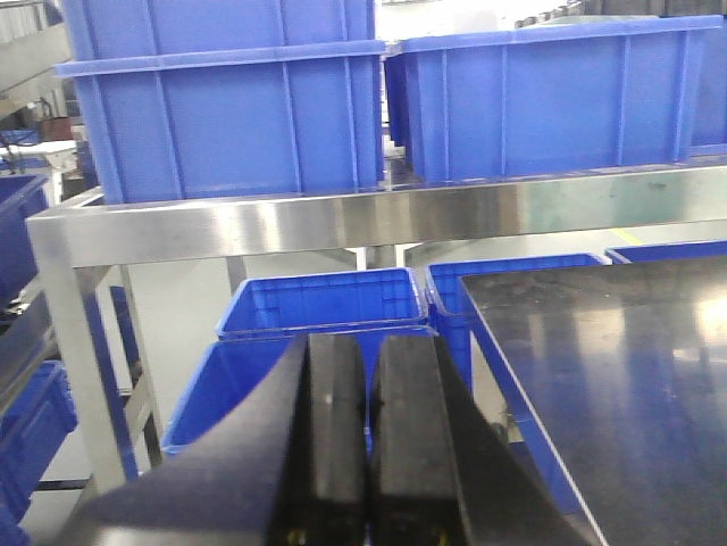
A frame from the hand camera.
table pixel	(612, 364)
